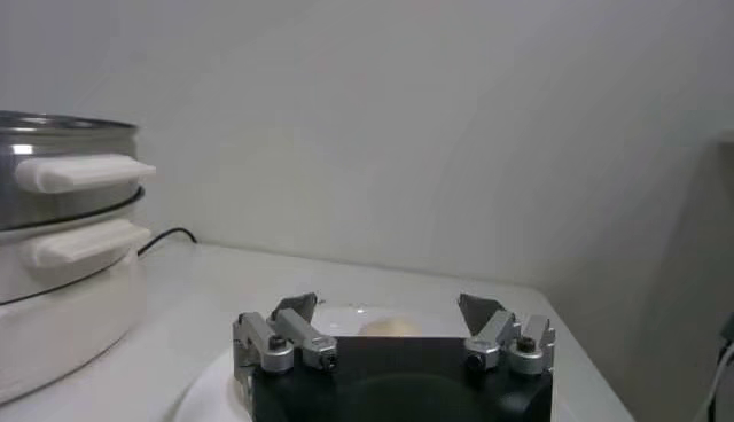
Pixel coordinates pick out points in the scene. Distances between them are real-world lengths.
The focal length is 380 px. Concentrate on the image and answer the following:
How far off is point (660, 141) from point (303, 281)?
0.571 metres

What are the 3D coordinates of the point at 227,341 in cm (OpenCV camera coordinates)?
(-16.1, 14.4, 42.0)

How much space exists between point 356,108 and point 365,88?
0.110ft

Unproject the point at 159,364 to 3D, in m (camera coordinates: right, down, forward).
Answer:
(-0.211, 0.151, 0.372)

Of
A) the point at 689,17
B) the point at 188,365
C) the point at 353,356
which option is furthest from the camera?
the point at 689,17

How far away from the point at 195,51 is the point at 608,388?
75.1 centimetres

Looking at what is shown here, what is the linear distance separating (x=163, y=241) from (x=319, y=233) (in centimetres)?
29.6

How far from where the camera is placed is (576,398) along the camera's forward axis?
374mm

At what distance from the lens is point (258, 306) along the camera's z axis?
0.498 meters

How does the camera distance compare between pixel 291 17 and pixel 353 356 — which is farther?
pixel 291 17

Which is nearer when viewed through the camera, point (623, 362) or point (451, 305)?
point (451, 305)

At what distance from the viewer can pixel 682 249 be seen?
22.62 inches

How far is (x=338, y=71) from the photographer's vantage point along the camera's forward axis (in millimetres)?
596

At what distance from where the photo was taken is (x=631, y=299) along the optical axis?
607mm

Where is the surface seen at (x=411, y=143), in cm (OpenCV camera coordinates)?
(6.4, -11.0, 60.2)

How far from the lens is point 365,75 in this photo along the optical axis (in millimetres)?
590

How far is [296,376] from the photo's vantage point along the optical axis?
139 mm

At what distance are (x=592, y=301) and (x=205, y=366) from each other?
584 mm

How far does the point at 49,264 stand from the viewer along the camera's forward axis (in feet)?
0.926

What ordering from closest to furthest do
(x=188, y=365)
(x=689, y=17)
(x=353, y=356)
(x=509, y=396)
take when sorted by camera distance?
(x=509, y=396) < (x=353, y=356) < (x=188, y=365) < (x=689, y=17)

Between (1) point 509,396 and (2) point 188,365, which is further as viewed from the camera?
(2) point 188,365

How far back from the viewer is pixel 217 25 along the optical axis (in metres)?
0.614

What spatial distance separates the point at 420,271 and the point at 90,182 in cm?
49.2
